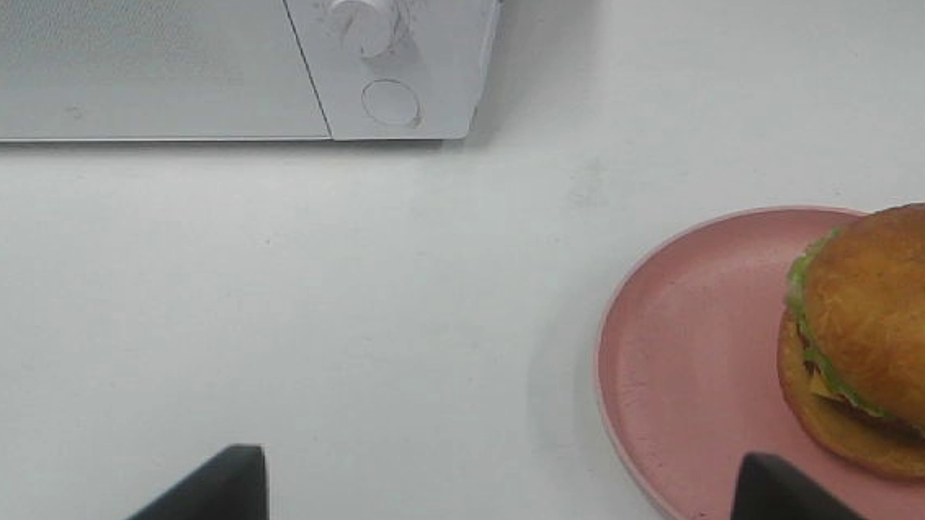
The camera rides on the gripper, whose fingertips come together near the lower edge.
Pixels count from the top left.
Q1. The burger at [911, 339] vs. the pink plate at [683, 373] — which is nearer the gripper?
A1. the burger

Q2. What's the approach-axis offset to the microwave at [227, 31] from the fingertips, in cm?
A2. 40.3 centimeters

Q3. My camera shows the microwave at [227, 31]; should I move up or down in this frame to point straight at it?
A3. up

